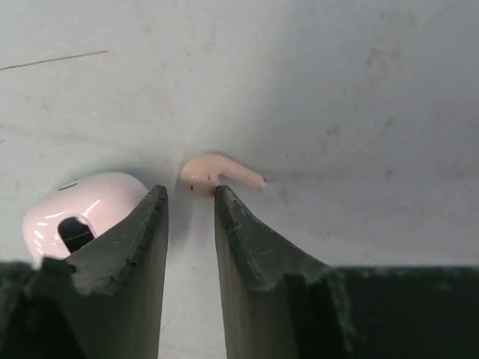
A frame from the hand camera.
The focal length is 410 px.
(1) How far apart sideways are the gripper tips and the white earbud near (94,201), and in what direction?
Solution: left by 3.5 cm
